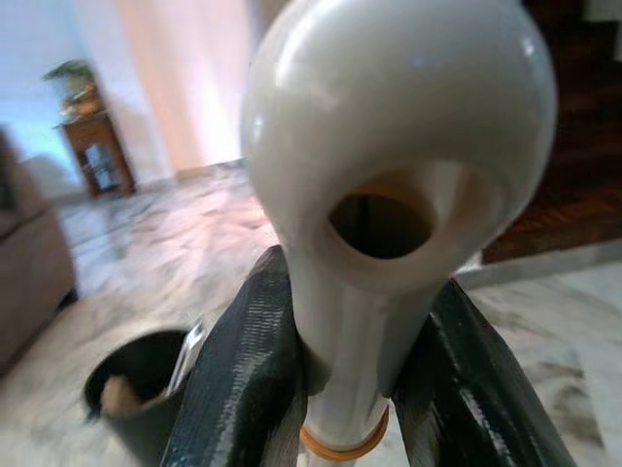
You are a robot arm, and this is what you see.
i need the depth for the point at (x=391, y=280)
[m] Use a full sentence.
The estimated depth of the point at (x=391, y=280) from the camera is 0.073 m.
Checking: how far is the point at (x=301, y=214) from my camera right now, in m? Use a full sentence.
The range from the camera to the point at (x=301, y=214) is 0.073 m.
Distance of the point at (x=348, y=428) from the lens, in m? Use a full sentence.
The range from the camera to the point at (x=348, y=428) is 0.089 m.
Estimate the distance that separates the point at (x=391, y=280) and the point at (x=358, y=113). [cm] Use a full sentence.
Measured in 3D, the distance from the point at (x=391, y=280) to the point at (x=358, y=113) is 3.2 cm.
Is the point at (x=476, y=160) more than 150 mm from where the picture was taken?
No
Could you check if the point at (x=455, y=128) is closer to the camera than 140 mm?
Yes
